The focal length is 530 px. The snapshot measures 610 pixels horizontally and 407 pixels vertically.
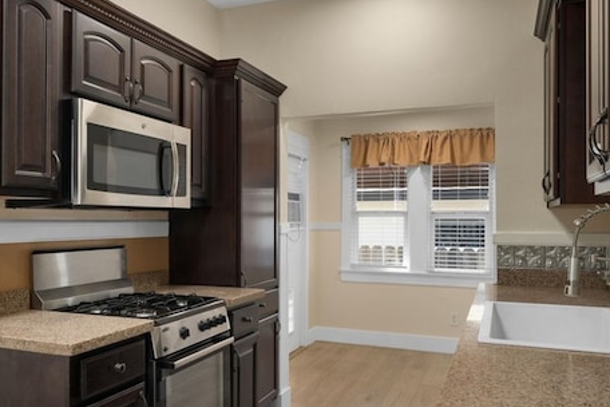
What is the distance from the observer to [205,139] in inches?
124

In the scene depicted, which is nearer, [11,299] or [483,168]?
[11,299]

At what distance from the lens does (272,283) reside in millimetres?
3515

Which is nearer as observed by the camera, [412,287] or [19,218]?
[19,218]

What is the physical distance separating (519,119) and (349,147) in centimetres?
254

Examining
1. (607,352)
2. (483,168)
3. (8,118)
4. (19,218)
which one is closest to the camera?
(607,352)

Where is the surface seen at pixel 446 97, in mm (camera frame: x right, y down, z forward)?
(865, -653, 3349)

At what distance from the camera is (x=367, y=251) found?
5644mm

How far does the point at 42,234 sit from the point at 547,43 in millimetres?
2662

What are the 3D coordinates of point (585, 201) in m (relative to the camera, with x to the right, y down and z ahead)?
(1.19, -0.01, 2.34)

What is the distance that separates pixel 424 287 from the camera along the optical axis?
534 cm

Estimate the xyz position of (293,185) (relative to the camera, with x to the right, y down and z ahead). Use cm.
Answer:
(-12, -18, 522)

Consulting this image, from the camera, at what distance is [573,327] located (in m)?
2.28

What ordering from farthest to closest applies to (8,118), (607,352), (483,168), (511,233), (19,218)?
(483,168), (511,233), (19,218), (8,118), (607,352)

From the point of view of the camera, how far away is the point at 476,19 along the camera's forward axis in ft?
10.9

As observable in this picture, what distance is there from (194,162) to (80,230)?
2.48 ft

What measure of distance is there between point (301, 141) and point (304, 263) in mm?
1248

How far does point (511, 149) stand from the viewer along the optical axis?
127 inches

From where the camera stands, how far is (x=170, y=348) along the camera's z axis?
6.94 feet

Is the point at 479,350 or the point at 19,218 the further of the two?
the point at 19,218

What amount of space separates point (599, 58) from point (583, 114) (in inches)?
46.9

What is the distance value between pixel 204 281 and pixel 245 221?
0.45 m

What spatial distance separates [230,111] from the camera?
3.19m
